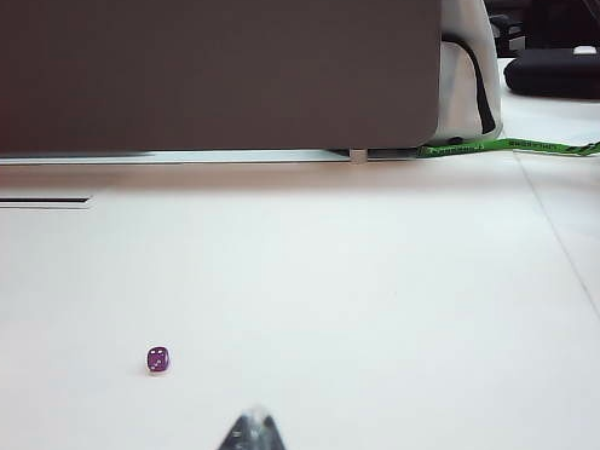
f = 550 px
<question>How far must I translate sideways so my jaws align with the tiny dark purple die?</question>
<answer>9.5 cm left.</answer>
<question>In the direction the gripper is pointing, how far off is the tiny dark purple die?</question>
<answer>Around 19.8 cm.</answer>
